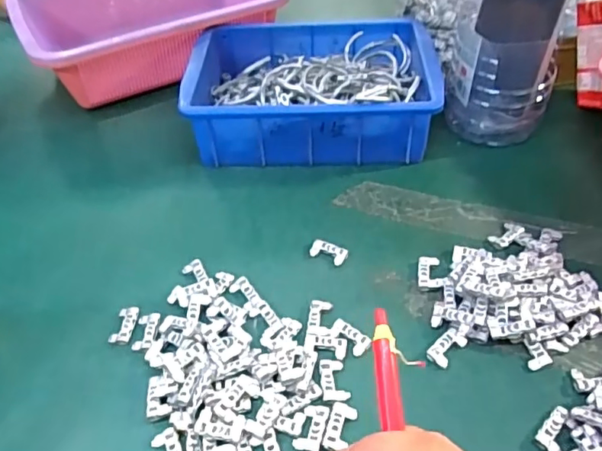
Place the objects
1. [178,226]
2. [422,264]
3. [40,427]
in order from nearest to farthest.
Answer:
[40,427]
[422,264]
[178,226]

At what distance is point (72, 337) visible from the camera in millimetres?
400

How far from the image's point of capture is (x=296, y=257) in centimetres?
44.7

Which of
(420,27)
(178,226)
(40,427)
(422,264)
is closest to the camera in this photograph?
(40,427)

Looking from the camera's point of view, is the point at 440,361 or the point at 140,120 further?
the point at 140,120

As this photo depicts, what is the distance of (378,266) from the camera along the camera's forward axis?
0.435 metres

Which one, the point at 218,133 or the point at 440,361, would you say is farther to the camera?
the point at 218,133

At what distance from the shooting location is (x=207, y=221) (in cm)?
48.0

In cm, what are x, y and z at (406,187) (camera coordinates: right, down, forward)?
(9.9, -3.5, 50.0)

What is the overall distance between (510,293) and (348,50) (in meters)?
0.335

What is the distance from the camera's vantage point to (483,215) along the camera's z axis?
470mm

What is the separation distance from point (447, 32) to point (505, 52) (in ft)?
0.273

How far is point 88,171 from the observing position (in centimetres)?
53.7

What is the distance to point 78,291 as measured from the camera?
0.431m

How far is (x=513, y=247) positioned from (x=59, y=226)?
0.395 m

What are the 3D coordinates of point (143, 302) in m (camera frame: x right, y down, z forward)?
(-0.123, 0.061, 0.417)

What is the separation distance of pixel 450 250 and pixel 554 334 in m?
0.103

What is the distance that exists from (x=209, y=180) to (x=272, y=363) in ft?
0.727

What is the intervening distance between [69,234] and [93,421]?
0.183 metres

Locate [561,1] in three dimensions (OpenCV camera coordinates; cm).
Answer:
(22.8, -19.7, 46.9)

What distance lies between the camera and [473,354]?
375mm

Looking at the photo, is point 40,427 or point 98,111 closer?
point 40,427

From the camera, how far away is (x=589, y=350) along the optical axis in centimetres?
37.4
